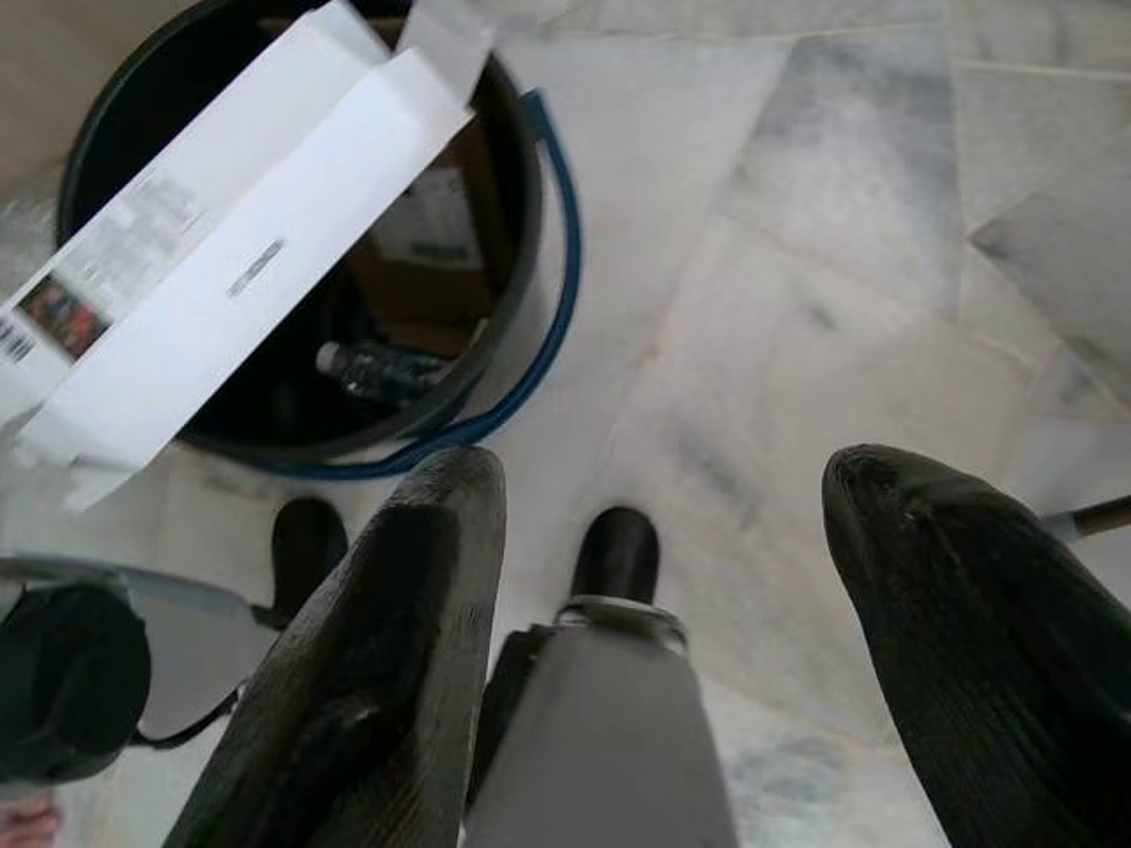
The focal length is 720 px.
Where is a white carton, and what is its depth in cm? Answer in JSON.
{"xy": [166, 290], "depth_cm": 38.6}
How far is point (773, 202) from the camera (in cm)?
67.0
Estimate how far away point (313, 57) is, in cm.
40.2
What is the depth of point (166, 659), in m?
0.355
